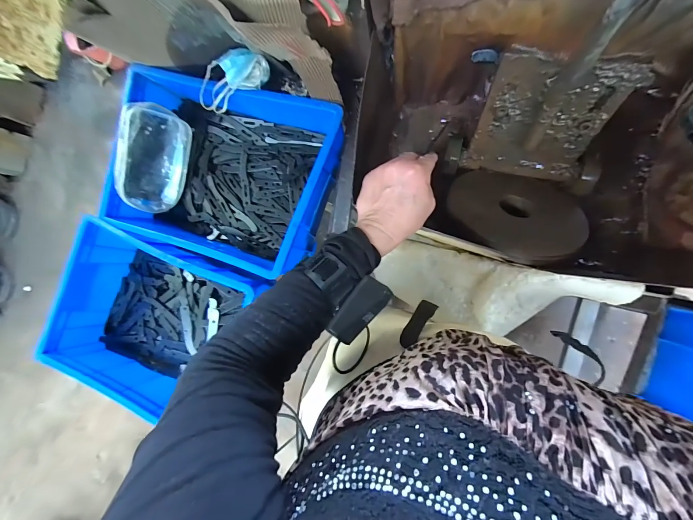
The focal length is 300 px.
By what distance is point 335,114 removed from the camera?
0.488 metres

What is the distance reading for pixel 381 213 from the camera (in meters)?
0.339

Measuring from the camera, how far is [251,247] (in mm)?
615

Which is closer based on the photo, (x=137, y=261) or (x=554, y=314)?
(x=137, y=261)

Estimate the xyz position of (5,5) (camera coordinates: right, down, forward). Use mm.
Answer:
(-257, -192, 229)

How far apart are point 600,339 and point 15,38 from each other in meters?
1.531

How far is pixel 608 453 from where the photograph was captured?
15.3cm

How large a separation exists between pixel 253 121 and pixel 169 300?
41.7cm

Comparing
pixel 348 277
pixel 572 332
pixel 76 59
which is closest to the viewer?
pixel 348 277

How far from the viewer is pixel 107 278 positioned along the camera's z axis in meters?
0.675

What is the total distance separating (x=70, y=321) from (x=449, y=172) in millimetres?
787

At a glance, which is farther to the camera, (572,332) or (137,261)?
(572,332)

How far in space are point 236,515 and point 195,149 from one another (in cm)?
65.1

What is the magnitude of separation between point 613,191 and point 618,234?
2.94 inches

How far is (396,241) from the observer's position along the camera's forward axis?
1.119ft

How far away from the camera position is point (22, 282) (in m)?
1.521

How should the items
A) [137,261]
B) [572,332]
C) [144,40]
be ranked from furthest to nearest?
1. [572,332]
2. [137,261]
3. [144,40]

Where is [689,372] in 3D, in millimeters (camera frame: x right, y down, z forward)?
(512, 168, 454)

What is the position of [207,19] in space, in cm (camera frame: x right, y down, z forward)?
(-19.4, -33.6, 42.5)

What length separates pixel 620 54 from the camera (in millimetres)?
327

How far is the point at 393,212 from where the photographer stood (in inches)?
13.25

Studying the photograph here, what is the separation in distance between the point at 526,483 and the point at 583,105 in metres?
0.437
